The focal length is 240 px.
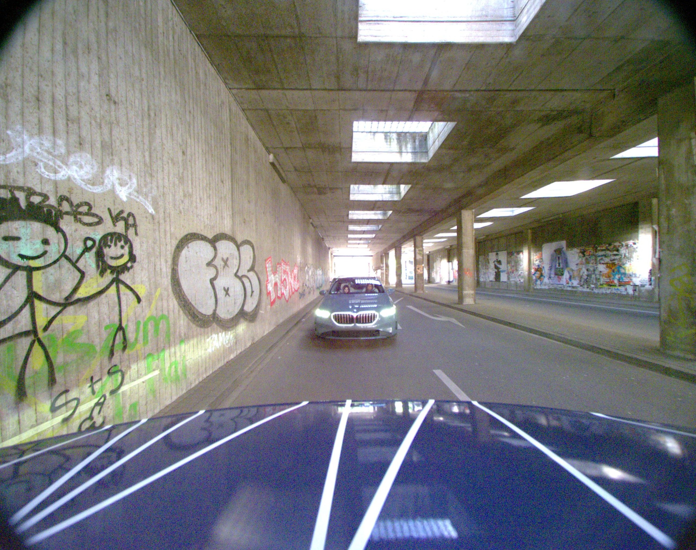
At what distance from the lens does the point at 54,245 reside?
5.88ft

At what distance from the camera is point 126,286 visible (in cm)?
237

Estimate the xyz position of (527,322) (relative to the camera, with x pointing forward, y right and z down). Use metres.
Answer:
(7.16, 5.22, 1.32)

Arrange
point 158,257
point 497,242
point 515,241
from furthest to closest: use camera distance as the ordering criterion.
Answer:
point 497,242 → point 515,241 → point 158,257

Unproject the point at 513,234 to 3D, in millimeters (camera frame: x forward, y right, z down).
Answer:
(19458, 13055, -3420)

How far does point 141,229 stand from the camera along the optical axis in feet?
8.47

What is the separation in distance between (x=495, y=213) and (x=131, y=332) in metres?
17.1

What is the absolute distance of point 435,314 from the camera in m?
9.51

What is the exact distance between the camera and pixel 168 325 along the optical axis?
2.91 meters

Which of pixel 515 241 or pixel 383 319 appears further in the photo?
pixel 515 241

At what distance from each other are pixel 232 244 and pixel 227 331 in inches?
63.0

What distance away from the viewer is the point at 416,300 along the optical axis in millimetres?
14866

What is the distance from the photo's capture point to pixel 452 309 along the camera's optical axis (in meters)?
10.2

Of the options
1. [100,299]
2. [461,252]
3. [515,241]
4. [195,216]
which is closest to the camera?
[100,299]

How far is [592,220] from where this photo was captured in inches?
520

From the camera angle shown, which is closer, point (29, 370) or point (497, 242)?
point (29, 370)

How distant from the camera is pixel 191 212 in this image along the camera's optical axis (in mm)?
3359

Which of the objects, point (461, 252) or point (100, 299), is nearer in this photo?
point (100, 299)

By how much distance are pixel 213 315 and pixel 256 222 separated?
2.76 meters

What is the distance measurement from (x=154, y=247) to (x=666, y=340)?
7277 mm

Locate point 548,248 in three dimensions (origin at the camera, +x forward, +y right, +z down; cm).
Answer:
(1620, 1318, -195)

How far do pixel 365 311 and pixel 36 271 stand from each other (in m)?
4.48

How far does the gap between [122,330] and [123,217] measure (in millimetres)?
1077
